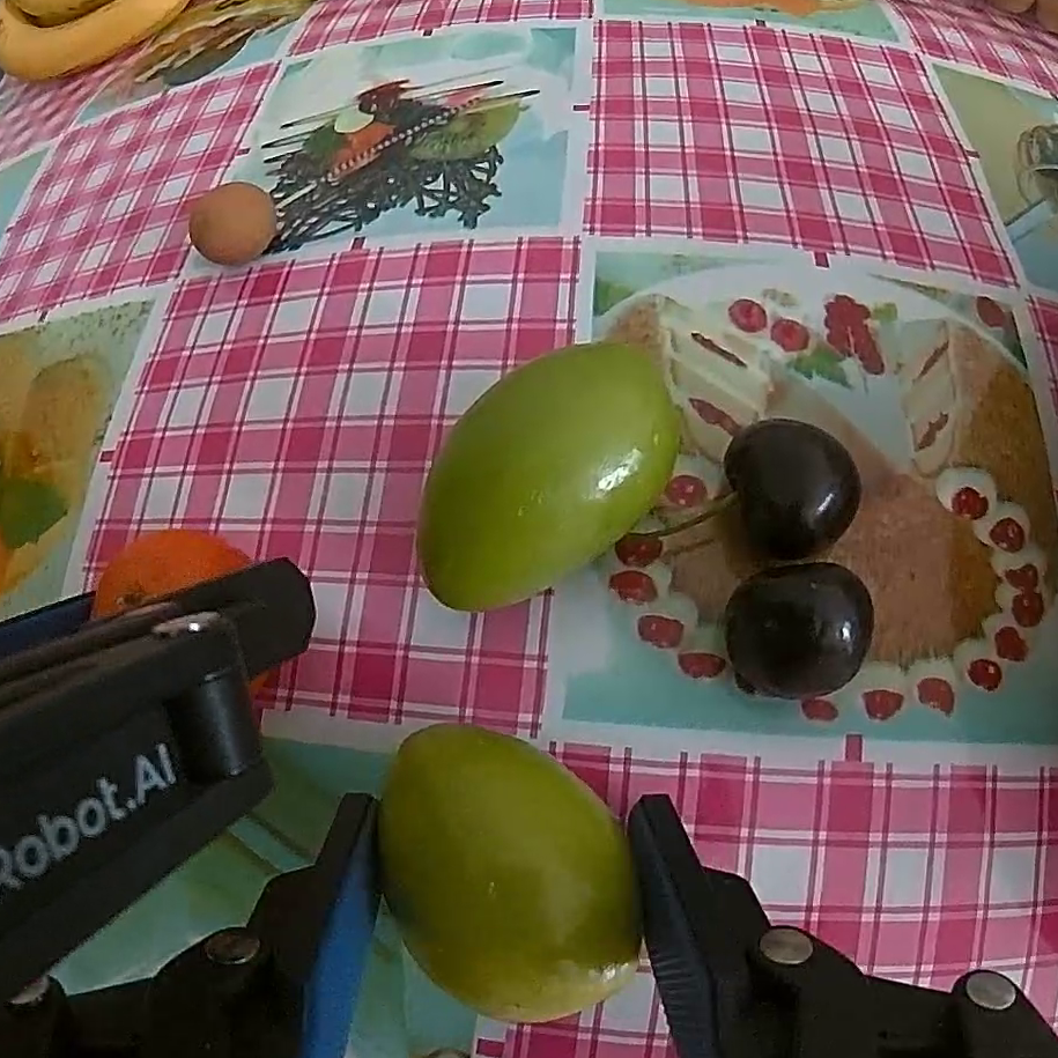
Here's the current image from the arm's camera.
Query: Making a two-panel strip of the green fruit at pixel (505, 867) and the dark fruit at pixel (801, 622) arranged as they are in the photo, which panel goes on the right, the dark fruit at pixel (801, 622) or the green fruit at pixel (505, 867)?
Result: the dark fruit
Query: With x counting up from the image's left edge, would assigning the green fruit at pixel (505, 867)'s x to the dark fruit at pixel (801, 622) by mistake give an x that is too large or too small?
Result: too small
